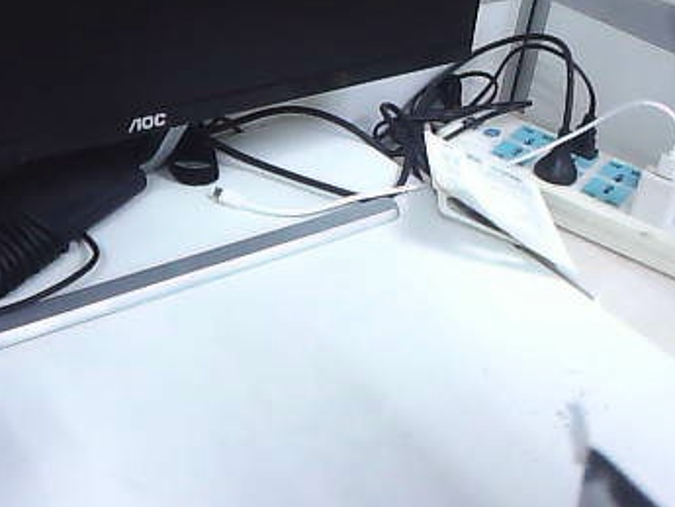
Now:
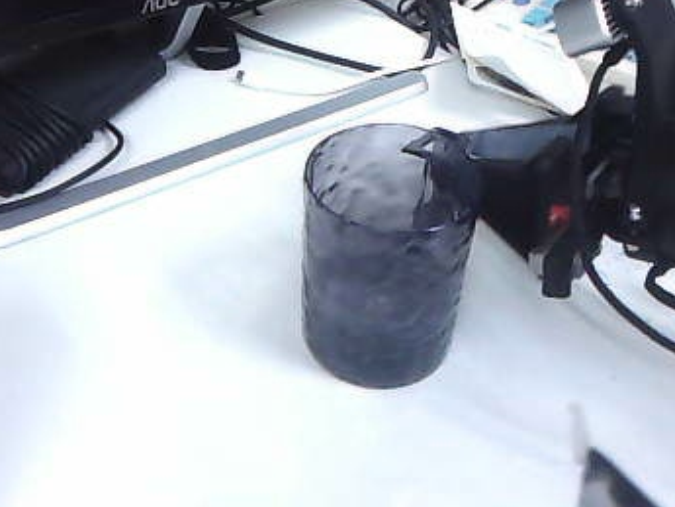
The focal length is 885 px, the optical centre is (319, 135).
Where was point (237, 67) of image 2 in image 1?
[216, 184]
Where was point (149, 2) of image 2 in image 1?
[136, 122]
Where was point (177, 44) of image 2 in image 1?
[158, 158]
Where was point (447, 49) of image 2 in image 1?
[419, 177]
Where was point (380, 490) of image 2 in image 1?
out of view
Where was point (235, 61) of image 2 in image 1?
[214, 178]
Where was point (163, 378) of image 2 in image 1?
[125, 503]
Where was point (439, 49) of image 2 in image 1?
[411, 177]
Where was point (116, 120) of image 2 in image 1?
[93, 231]
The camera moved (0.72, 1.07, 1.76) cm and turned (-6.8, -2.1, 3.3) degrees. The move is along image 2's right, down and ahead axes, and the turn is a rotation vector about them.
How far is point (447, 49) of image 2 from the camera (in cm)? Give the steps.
Same point in image 1: (419, 177)
Lens distortion: small
Without the rotation = (419, 177) rotated by (6.8, 2.1, -3.3) degrees = (451, 65)
Parallax in y = 65 - 49 = 16 px
Pixels from centre = 65 - 135 = -70 px
Depth = (focal length * move down - pixels from centre * move ahead) / parallax = (885 * 1.07 - (-70) * 1.76) / 16 = (946.95 - (-123.2)) / 16 = 1070.15 / 16 = 66.9 cm
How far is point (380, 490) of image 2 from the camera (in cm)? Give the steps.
Same point in image 1: out of view, so can't triangulate
Estimated depth ~ 36.7 cm
